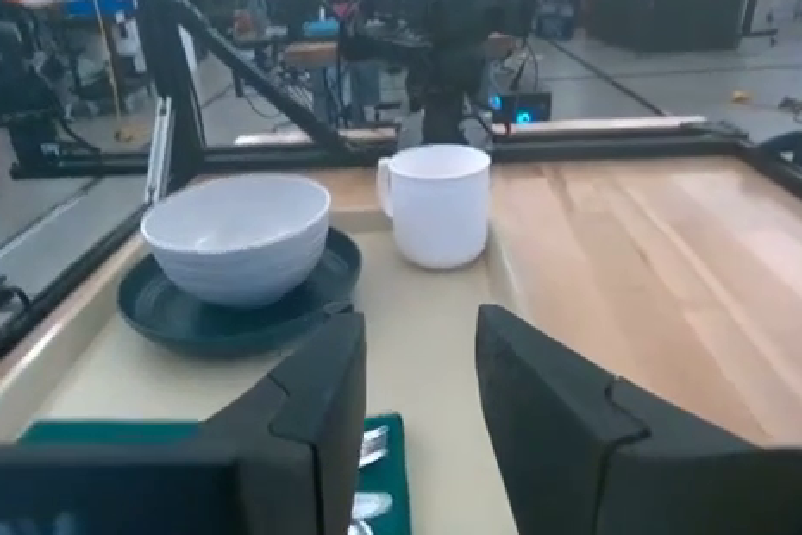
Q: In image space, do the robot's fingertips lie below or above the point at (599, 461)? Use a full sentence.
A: In the photo, the robot's fingertips are above the point at (599, 461).
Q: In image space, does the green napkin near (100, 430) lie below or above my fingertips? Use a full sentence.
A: In the photo, the green napkin near (100, 430) is below the fingertips.
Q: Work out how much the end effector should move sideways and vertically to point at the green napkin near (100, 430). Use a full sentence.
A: The alignment correction needed for the green napkin near (100, 430) in the gripper frame is 17.1cm to the left and 16.8cm down.
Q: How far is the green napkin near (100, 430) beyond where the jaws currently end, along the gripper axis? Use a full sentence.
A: Only counting the approach direction, the green napkin near (100, 430) is forward of the fingertip plane by 18.6cm.
